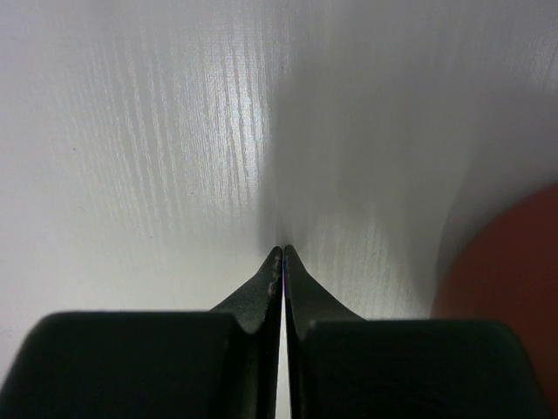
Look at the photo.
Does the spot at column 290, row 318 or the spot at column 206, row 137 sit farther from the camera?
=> spot at column 206, row 137
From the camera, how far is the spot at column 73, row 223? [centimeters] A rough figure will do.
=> 15
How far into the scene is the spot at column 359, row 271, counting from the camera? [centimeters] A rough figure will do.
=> 15
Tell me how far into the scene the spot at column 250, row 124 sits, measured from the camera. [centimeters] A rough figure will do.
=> 12
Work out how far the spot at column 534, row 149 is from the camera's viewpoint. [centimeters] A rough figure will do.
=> 12
